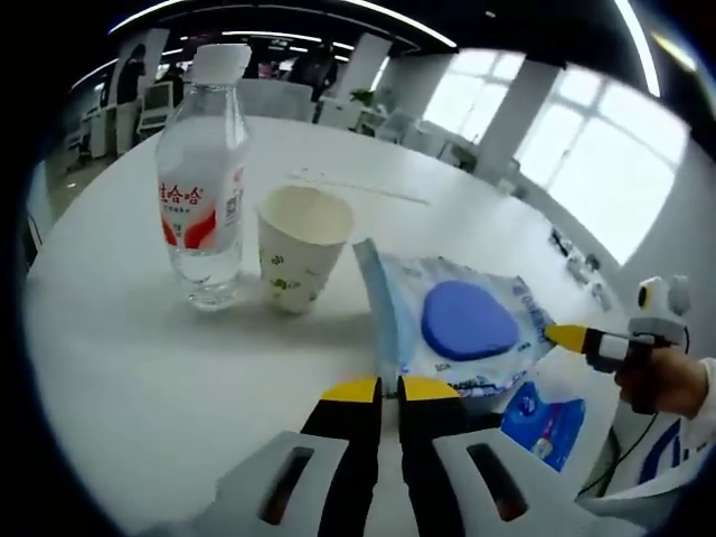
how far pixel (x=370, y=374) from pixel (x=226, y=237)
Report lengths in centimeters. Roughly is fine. 14 cm
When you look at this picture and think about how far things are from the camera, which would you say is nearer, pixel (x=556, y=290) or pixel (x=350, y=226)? Pixel (x=350, y=226)
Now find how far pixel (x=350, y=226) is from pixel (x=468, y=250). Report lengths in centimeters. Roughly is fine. 29 cm
